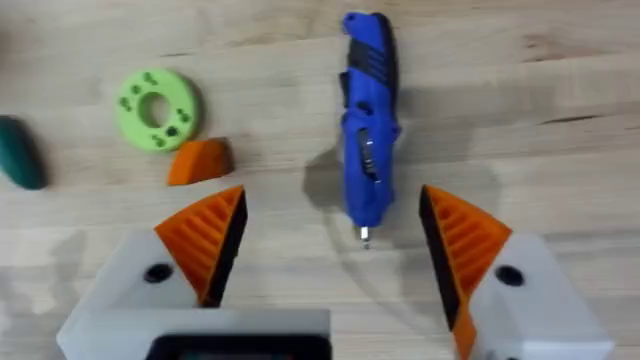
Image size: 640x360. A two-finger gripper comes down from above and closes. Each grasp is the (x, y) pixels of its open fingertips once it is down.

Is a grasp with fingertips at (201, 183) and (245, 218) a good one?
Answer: No

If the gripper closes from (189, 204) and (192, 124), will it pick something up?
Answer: Yes

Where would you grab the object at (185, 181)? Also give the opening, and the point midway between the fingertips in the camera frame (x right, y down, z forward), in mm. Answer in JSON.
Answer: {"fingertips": [[172, 144], [216, 181]], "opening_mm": 53, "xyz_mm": [-121, -11, 342]}

